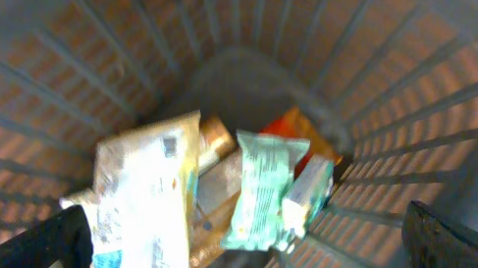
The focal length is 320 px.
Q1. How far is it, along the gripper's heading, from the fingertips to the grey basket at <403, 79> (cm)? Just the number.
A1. 19.1

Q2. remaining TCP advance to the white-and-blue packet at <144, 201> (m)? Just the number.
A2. 0.178

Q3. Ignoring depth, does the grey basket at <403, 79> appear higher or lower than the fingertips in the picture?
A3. Higher

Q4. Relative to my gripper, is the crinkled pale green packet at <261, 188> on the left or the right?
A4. right

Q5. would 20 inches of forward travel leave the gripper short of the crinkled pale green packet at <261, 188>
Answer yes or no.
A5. No

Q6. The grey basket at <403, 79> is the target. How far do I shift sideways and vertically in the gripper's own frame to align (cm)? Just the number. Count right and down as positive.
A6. (+13.6, +2.7)

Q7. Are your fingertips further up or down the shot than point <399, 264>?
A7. Up

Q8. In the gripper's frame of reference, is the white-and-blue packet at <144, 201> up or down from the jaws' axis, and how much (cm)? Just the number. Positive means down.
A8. +15.5

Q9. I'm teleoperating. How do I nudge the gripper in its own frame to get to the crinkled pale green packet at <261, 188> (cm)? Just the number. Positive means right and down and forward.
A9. (+1.4, +14.5, +18.6)

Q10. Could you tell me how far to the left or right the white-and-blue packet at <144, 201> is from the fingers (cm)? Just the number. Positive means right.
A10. -10.5

